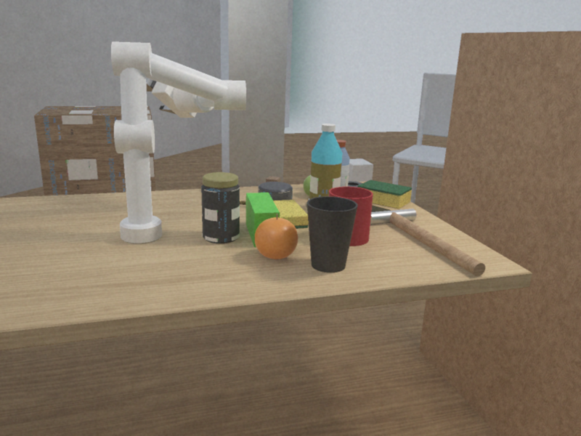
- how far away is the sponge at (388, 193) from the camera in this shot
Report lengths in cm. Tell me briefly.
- Its depth is about 121.5 cm.
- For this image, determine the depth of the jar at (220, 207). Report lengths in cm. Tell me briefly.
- Roughly 93.6 cm.
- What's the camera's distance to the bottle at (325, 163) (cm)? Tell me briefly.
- Around 109.6 cm.
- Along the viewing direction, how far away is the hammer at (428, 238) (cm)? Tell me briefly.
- Somewhere near 97.3 cm.
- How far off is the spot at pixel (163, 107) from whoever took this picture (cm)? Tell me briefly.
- Roughly 120.9 cm.
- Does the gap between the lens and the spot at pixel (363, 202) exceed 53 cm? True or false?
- true
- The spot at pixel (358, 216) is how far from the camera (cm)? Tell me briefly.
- Its depth is about 95.7 cm.
